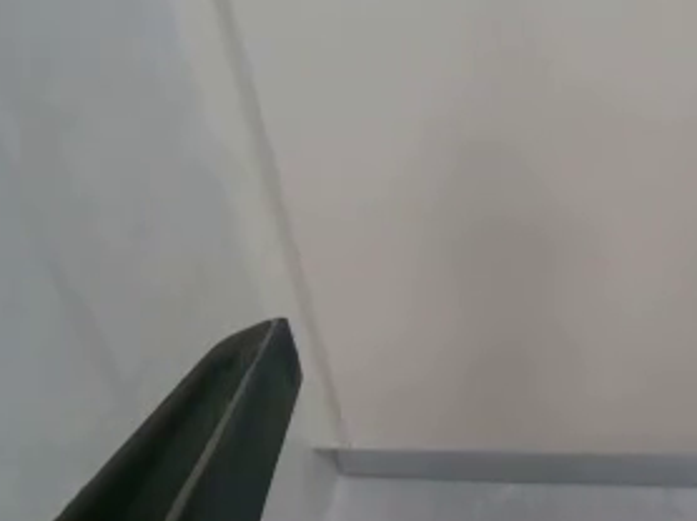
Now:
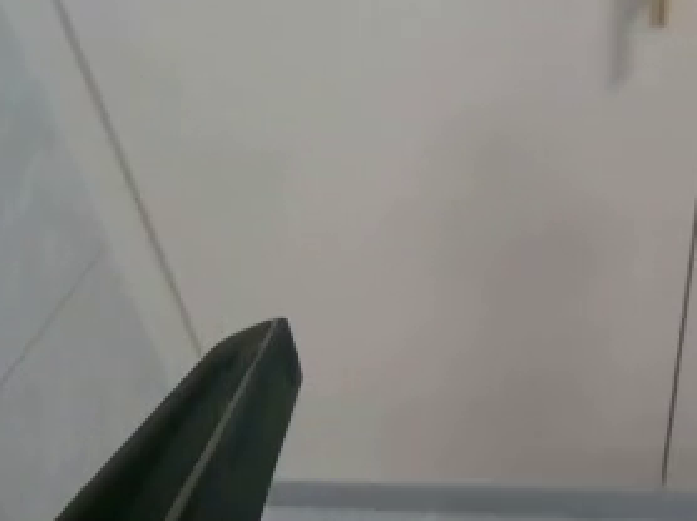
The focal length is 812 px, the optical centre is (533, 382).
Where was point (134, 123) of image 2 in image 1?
[274, 97]
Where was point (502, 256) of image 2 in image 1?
[614, 225]
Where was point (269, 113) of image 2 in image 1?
[406, 86]
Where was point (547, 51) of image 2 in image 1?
[678, 24]
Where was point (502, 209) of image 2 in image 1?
[619, 178]
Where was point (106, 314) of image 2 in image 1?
[234, 282]
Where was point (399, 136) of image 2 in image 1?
[529, 107]
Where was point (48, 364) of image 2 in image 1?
[191, 327]
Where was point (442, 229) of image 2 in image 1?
[560, 198]
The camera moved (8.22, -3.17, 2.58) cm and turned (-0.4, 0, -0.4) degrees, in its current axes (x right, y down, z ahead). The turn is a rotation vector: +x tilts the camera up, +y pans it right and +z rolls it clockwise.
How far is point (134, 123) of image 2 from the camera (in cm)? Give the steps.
In image 1: (274, 97)
Lens distortion: small
Without the rotation = (274, 97) rotated by (0.4, 0, 0.4) degrees = (275, 89)
Shift in x = 275 - 134 = 141 px
Pixels from centre = 275 - 533 = -258 px
Depth = (focal length * move right - pixels from centre * move ahead) / shift = (812 * 8.22 - (-258) * 2.58) / 141 = (6674.64 - (-665.64)) / 141 = 7340.28 / 141 = 52.1 cm
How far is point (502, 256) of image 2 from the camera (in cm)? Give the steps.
In image 1: (614, 225)
Lens distortion: small
Without the rotation = (614, 225) rotated by (0.4, 0, 0.4) degrees = (615, 220)
Shift in x = 615 - 502 = 113 px
Pixels from centre = 615 - 533 = 82 px
Depth = (focal length * move right - pixels from centre * move ahead) / shift = (812 * 8.22 - 82 * 2.58) / 113 = (6674.64 - 211.56) / 113 = 6463.08 / 113 = 57.2 cm
